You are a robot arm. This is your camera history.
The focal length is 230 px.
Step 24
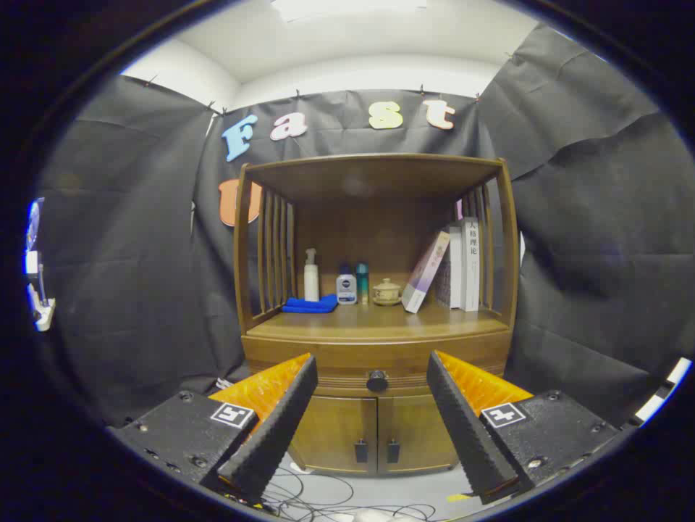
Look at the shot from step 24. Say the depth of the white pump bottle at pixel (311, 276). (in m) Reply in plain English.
Maybe 0.732 m.
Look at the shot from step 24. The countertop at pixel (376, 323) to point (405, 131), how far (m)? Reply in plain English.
About 1.179 m.
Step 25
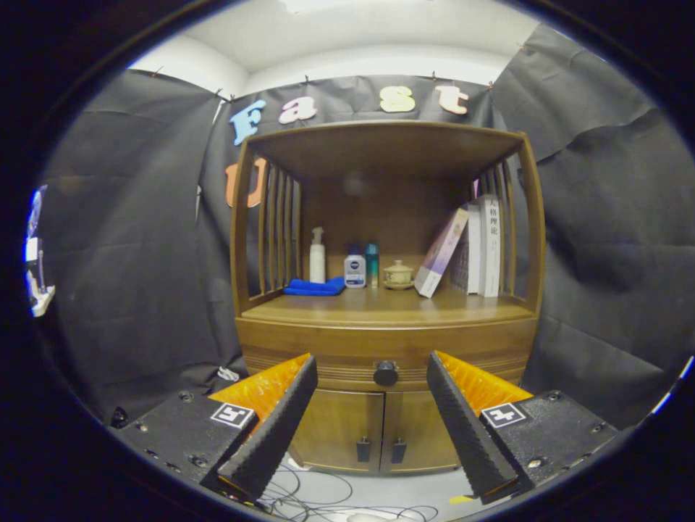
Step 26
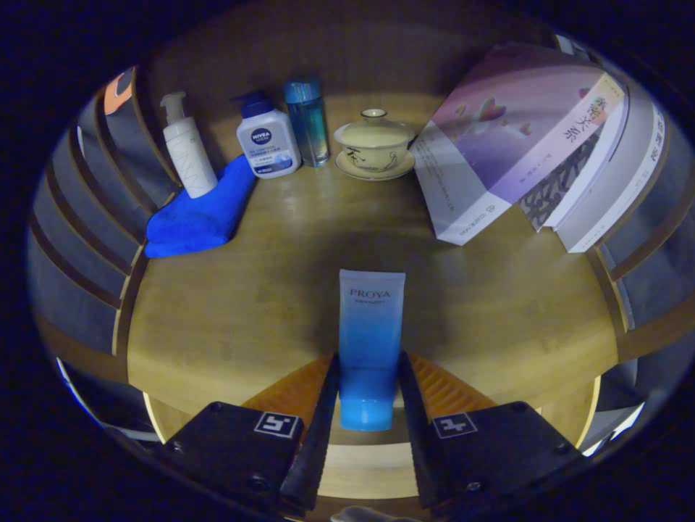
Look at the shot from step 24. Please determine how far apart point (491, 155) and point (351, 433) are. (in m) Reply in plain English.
Estimated: 1.486 m.
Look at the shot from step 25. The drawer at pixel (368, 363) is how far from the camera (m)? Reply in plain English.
The depth is 0.334 m.
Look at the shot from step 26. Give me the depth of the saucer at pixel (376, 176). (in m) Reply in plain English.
Depth: 0.246 m.
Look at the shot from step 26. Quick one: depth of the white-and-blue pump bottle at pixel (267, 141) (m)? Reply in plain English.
0.227 m from the camera.
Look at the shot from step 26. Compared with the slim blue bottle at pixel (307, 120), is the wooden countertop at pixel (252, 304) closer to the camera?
yep
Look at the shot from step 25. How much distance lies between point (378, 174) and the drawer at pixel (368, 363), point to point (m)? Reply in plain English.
Somewhere around 0.570 m.
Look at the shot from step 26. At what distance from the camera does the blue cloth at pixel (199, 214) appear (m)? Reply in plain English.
Its depth is about 0.244 m.
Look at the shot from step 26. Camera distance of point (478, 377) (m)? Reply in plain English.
0.129 m, roughly.
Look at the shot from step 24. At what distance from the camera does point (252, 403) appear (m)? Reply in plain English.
The depth is 0.078 m.
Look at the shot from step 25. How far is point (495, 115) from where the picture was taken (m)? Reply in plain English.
Close to 0.881 m.
